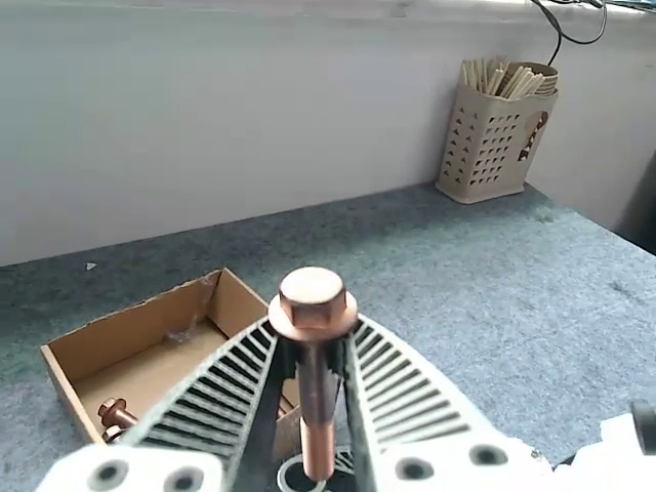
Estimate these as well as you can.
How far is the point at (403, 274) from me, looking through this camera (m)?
0.522

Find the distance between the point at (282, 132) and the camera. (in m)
0.543

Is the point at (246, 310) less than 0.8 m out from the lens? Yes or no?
Yes

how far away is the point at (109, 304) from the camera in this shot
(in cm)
42.9

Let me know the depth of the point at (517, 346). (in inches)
17.6

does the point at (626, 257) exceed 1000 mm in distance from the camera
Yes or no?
No

